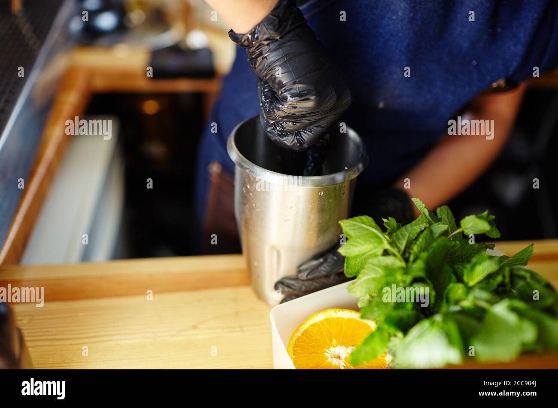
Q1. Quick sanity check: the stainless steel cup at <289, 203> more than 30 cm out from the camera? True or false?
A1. True.

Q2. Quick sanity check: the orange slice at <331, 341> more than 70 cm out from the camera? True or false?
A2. False.

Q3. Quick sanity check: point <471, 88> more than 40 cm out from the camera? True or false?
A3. True.

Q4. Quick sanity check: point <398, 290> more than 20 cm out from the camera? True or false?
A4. True.

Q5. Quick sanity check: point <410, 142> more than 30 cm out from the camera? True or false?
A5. True.

